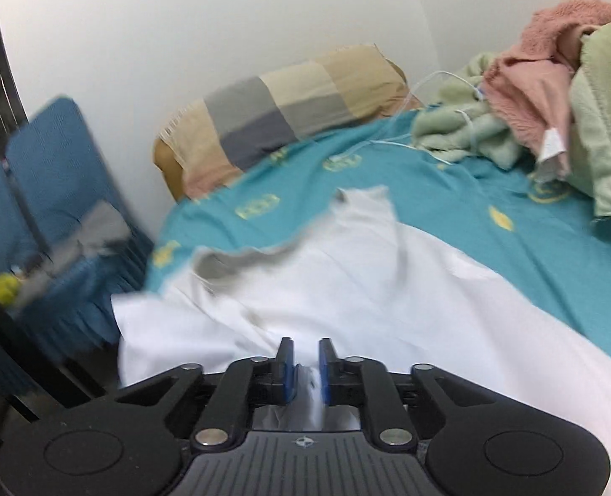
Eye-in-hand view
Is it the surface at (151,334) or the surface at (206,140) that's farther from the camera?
The surface at (206,140).
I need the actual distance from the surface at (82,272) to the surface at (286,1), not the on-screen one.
104.2 centimeters.
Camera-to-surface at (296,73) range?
78.9 centimeters.
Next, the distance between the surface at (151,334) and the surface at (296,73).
82.1 centimeters.
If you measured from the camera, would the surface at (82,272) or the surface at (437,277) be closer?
The surface at (437,277).
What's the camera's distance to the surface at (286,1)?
82.9 centimeters.
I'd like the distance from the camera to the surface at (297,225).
42.4 centimeters.
